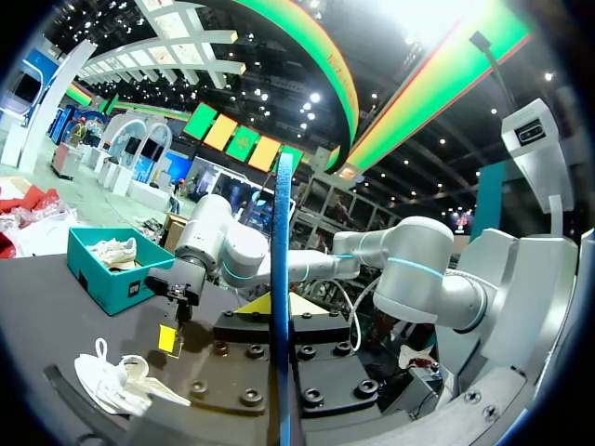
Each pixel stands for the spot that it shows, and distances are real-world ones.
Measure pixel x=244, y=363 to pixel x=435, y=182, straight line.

Roughly 8.11 m in a straight line.

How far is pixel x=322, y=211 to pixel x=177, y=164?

Estimated: 6.12 m.

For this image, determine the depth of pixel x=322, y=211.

Estimated at 2.23 m.

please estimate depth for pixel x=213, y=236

0.39 m, roughly.

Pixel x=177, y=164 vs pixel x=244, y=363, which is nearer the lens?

Pretty sure it's pixel x=244, y=363.

